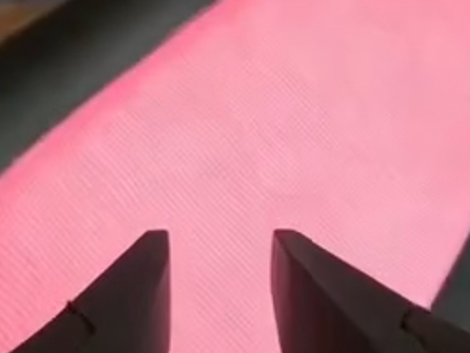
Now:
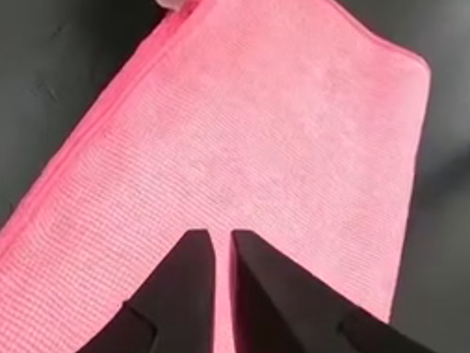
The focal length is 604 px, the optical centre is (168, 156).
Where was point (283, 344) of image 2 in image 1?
on the gripper
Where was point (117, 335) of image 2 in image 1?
on the gripper
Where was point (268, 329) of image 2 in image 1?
on the gripper
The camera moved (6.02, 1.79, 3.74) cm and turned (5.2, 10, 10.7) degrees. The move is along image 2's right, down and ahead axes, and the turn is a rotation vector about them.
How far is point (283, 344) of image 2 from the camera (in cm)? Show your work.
Same point in image 1: it moves with the camera, so can't triangulate
Estimated depth ≈ 7.3 cm
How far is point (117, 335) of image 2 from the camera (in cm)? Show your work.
Same point in image 1: it moves with the camera, so can't triangulate
Estimated depth ≈ 6.7 cm
